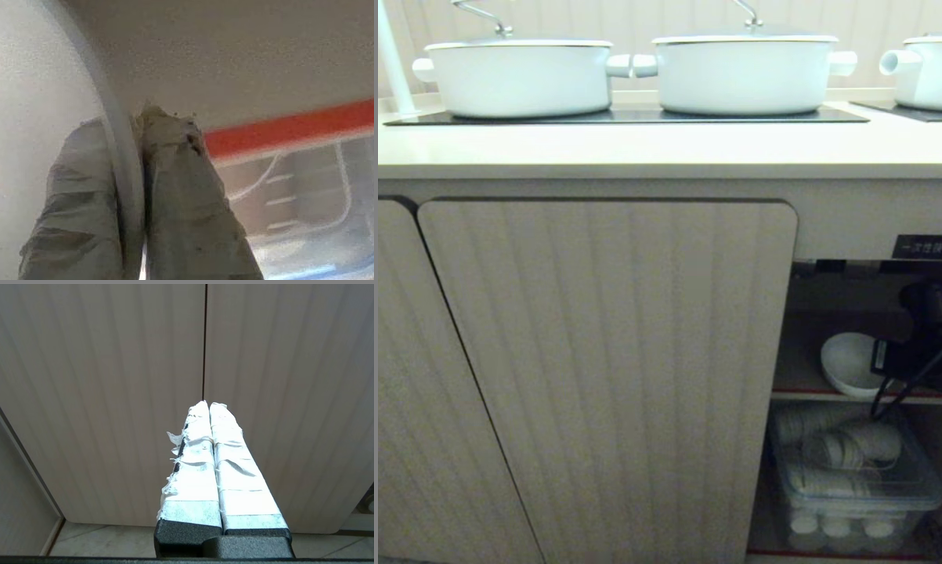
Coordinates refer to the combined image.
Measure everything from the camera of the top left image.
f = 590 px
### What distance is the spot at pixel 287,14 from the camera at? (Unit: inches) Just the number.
7.9

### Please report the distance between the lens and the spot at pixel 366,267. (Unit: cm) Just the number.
37.7

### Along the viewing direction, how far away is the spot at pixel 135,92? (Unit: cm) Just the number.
19.5

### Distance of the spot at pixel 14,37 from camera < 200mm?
yes

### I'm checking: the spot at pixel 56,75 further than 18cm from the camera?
no

